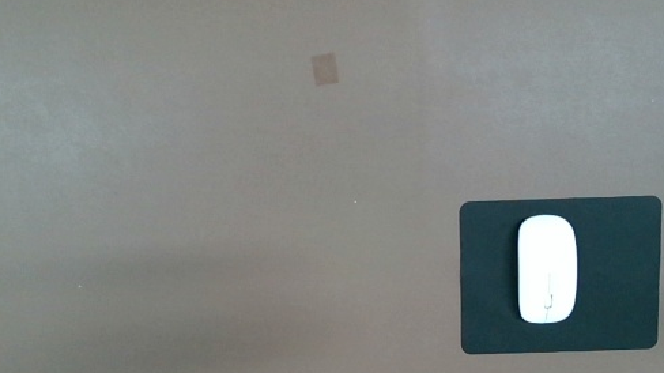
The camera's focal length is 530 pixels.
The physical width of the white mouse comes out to 6 cm.
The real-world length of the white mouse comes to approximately 11 cm.
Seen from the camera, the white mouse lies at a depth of 53 cm.
